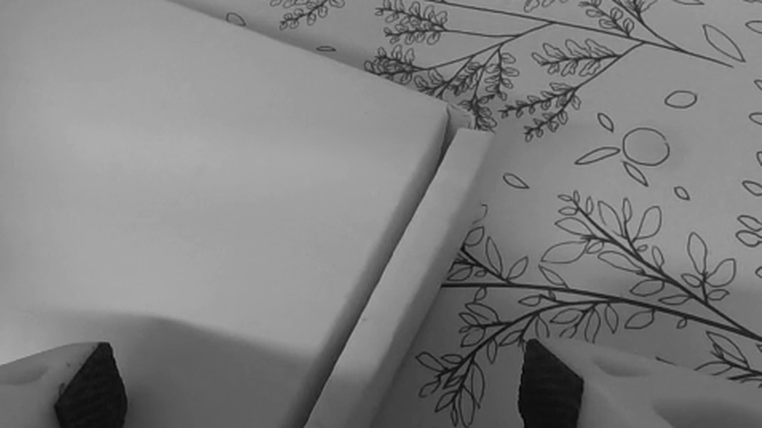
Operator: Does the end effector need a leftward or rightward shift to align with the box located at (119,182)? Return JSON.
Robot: {"answer": "left"}
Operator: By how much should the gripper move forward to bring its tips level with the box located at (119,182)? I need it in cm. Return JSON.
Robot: {"answer_cm": 3.1}
